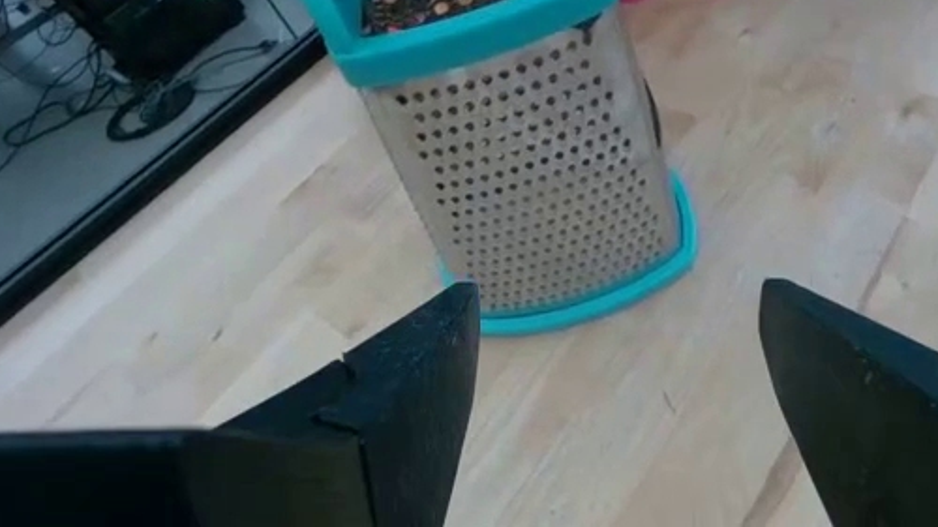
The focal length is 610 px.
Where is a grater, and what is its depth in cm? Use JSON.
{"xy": [469, 23], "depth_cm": 21.0}
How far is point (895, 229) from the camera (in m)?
0.333
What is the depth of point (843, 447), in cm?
8.0
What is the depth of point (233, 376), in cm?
36.8
